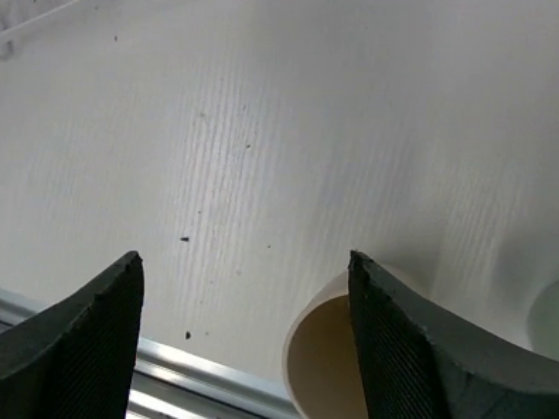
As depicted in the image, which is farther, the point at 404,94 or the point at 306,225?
the point at 306,225

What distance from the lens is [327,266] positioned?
36.3cm

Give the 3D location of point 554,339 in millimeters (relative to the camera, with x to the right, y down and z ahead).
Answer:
(128, 60, 267)

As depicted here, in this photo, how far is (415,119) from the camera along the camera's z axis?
338mm

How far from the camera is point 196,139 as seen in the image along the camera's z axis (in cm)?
37.2

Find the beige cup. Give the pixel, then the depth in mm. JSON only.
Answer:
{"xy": [327, 377], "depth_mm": 293}

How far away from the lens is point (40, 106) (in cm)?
39.5

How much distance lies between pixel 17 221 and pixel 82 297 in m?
0.343

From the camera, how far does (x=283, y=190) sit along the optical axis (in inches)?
14.28

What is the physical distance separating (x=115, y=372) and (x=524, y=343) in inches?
11.51

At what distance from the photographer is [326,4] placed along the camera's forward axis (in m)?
0.340

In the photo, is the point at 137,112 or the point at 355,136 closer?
the point at 355,136

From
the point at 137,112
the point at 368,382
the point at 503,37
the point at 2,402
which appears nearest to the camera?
the point at 2,402

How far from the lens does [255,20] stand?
351 millimetres

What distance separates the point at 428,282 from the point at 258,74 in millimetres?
170

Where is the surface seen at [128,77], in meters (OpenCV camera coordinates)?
(-0.105, -0.092, 0.377)

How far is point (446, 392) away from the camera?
0.253 ft

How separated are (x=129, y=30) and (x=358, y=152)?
0.178 meters
